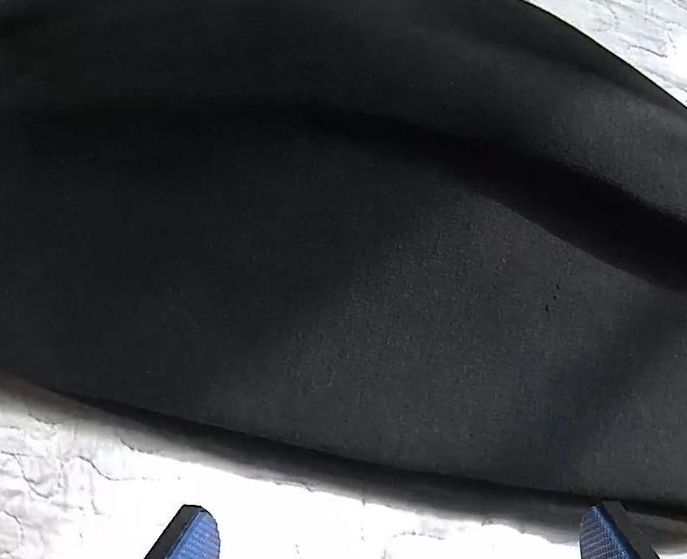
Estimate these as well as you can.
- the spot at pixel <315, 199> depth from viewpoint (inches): 5.8
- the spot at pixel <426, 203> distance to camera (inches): 5.8
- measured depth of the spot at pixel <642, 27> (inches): 7.1
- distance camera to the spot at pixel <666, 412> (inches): 5.4
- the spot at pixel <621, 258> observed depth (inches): 5.8
